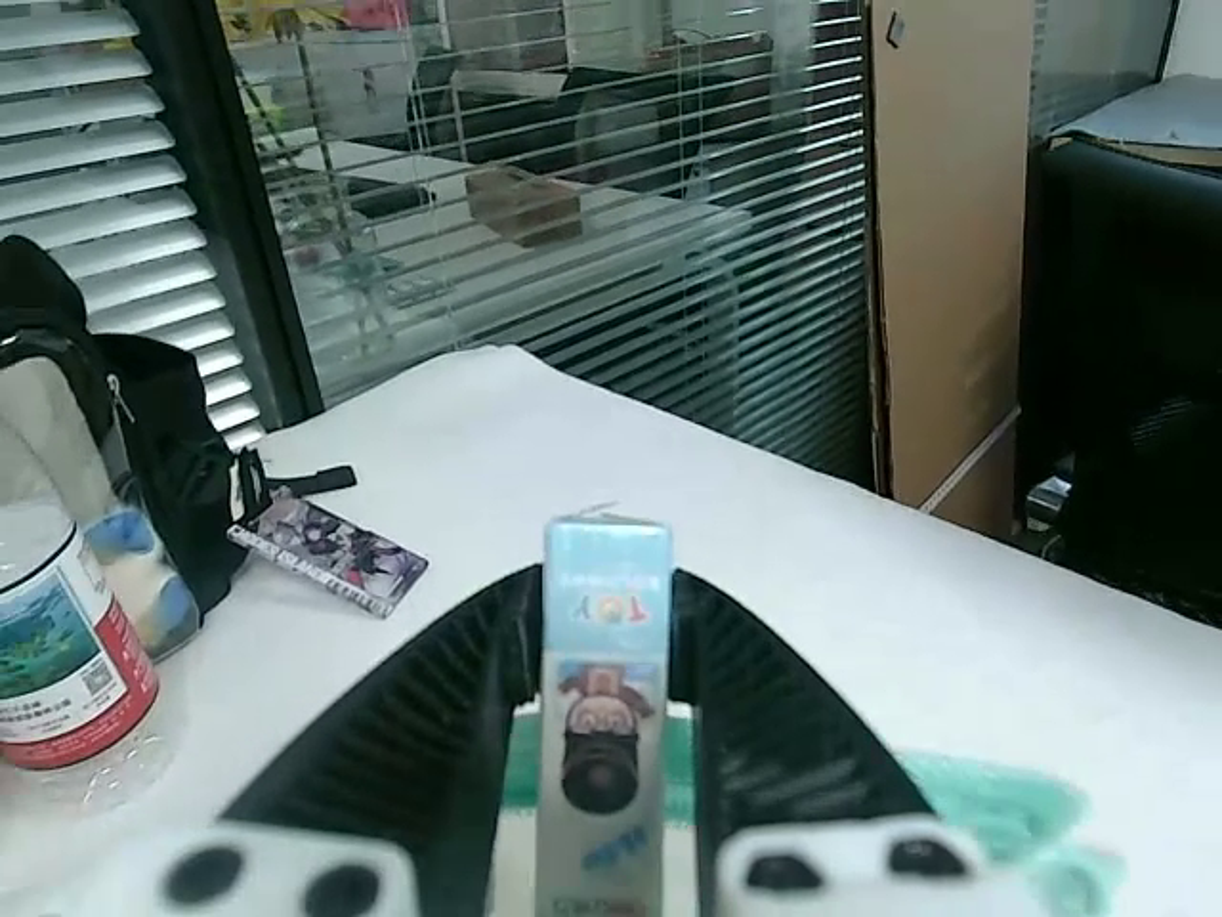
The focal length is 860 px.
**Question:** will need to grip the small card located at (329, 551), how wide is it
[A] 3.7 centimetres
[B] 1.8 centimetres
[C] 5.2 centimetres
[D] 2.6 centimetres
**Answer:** A

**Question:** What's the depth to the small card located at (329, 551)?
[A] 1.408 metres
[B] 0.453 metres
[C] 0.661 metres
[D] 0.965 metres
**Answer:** B

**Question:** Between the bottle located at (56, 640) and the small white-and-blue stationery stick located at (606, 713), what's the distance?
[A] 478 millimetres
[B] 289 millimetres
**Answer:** B

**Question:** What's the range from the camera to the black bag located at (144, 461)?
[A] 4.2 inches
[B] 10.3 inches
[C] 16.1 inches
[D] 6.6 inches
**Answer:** C

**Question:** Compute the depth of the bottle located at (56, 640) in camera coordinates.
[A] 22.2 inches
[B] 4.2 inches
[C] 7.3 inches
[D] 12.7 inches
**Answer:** D

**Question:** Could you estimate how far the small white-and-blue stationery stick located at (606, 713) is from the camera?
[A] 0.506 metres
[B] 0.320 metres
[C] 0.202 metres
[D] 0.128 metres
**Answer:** D

